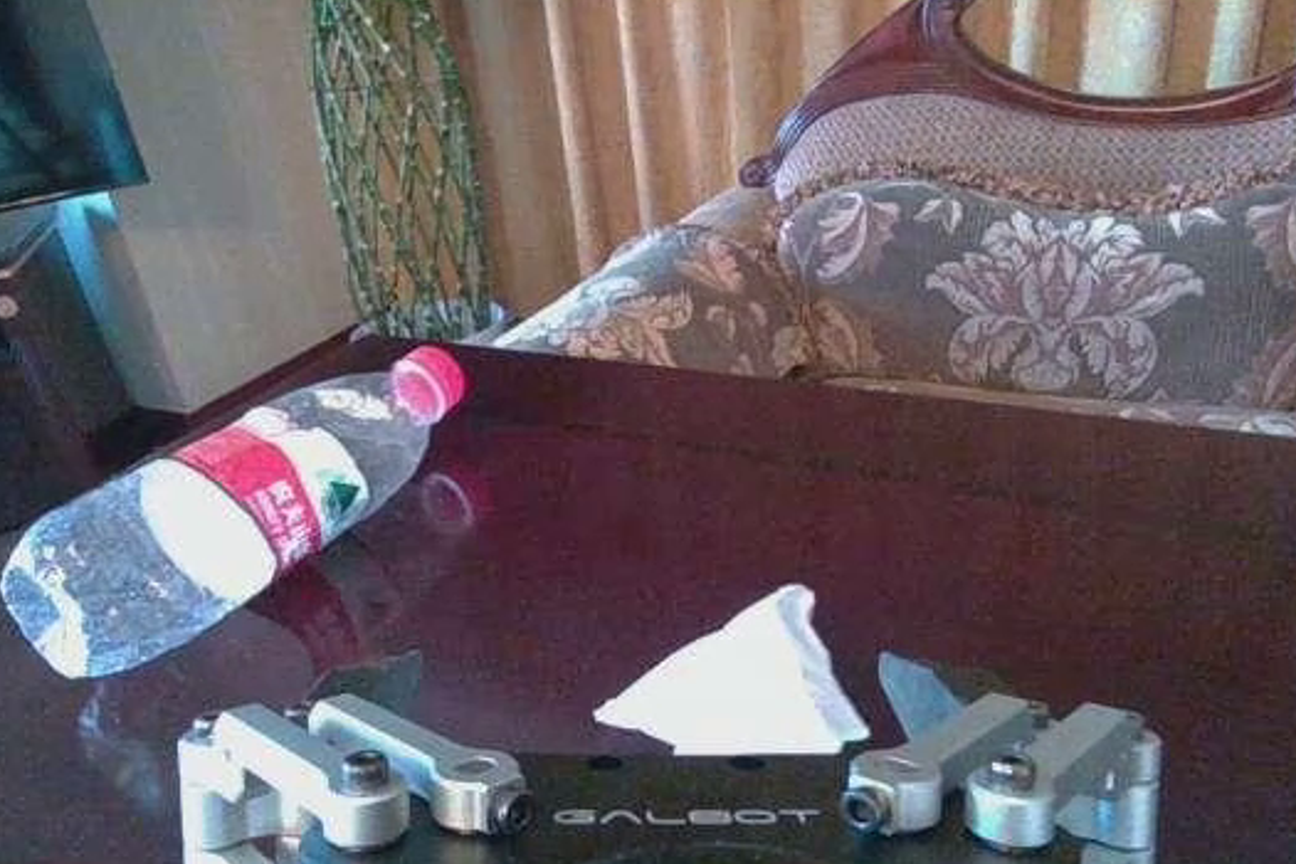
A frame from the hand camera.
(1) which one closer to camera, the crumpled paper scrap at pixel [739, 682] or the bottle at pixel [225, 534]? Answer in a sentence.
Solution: In this photo, of the crumpled paper scrap at pixel [739, 682] and the bottle at pixel [225, 534], the one closer to the camera is the crumpled paper scrap.
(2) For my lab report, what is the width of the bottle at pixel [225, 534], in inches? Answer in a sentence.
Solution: The real-world width of the bottle at pixel [225, 534] is close to 2.4 inches.
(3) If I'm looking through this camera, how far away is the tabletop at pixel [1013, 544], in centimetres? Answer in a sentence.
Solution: The tabletop at pixel [1013, 544] lies at roughly 33.9 centimetres from the camera.
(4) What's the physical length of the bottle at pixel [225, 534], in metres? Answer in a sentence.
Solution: In the real world, the longest dimension of the bottle at pixel [225, 534] is about 0.211 metres.
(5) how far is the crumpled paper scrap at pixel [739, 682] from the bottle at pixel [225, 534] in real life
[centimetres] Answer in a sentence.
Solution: The distance of the bottle at pixel [225, 534] from the crumpled paper scrap at pixel [739, 682] is about 19.2 centimetres.
